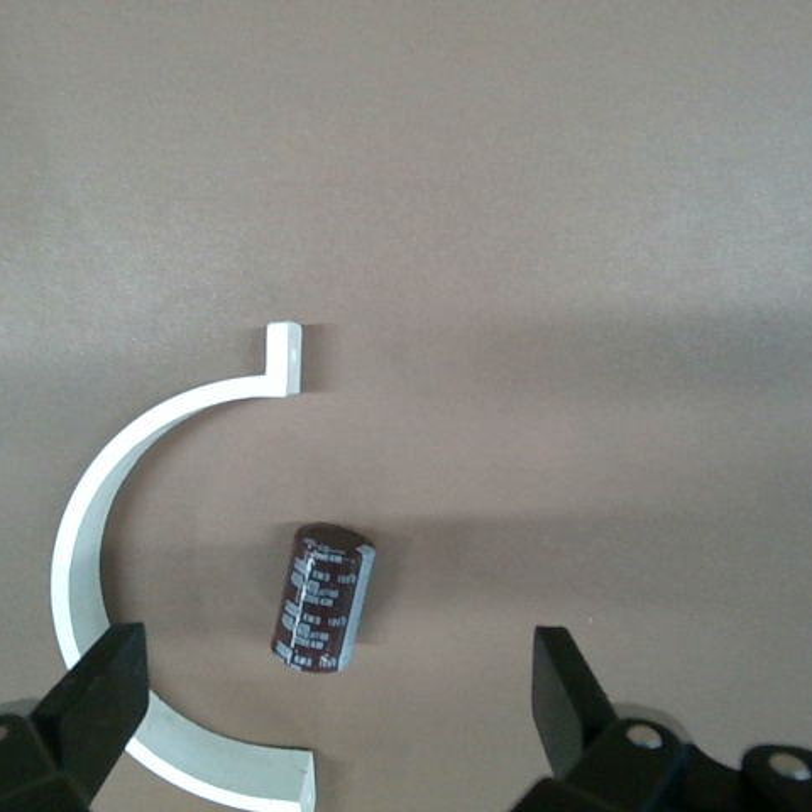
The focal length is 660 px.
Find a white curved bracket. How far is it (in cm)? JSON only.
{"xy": [227, 770], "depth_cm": 25.3}
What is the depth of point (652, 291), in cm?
23.6
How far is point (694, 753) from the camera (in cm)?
10.4
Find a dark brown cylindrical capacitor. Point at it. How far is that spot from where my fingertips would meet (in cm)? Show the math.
Where the fingertips would meet: pixel (339, 661), depth ≈ 16.4 cm
Dark brown cylindrical capacitor: pixel (325, 591), depth ≈ 22.7 cm
Forward = object depth - fingertip depth = 22.7 - 16.4 = 6.3 cm
Right of the fingertips ≈ -0.9 cm
Down from the fingertips ≈ -0.1 cm
Straight-line distance = √(forward² + right² + down²) = √(6.3² + (-0.9)² + (-0.1)²) = 6.4 cm
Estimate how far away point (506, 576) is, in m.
0.25
